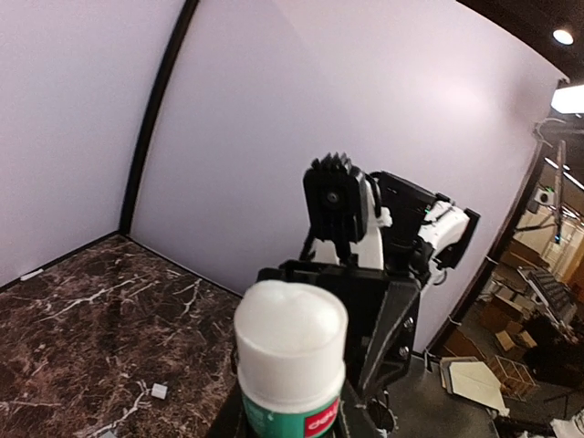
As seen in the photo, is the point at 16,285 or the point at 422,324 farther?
the point at 422,324

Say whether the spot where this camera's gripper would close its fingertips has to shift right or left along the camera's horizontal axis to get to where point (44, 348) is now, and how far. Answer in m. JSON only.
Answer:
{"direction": "left", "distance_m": 0.425}

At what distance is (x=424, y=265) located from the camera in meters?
0.31

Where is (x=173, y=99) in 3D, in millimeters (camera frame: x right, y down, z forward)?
(-309, -339, 795)

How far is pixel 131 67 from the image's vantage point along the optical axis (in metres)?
0.66

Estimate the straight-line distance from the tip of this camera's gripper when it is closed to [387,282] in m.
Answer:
0.12

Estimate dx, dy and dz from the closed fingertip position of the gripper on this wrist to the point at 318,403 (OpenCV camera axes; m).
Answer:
(0.005, -0.016, -0.035)

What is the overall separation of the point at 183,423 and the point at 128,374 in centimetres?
13.2

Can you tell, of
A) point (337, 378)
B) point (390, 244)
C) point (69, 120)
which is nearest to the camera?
point (337, 378)

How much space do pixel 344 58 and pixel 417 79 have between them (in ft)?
0.60

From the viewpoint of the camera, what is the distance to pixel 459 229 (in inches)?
17.56

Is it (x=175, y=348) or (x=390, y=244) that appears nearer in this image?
(x=390, y=244)

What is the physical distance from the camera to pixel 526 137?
61.5 cm

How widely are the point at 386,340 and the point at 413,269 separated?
0.571ft

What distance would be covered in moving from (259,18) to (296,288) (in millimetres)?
826

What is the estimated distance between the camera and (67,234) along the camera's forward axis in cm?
66.6

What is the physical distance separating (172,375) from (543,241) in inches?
168.77

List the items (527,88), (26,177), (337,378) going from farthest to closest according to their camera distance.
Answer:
(527,88)
(26,177)
(337,378)

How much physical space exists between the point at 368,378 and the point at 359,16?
2.543ft

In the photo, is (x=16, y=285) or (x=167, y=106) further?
(x=167, y=106)

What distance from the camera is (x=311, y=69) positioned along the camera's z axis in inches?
27.58

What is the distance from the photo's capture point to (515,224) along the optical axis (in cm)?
66.5

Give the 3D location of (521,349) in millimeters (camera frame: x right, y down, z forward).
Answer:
(2466, 1348, 2416)

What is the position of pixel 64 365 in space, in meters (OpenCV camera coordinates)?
(-0.374, 0.246, 0.401)

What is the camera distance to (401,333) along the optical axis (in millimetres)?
178

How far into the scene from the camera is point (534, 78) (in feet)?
1.87

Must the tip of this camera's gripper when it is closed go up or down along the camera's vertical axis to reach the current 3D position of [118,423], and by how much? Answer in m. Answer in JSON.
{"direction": "down", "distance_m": 0.256}
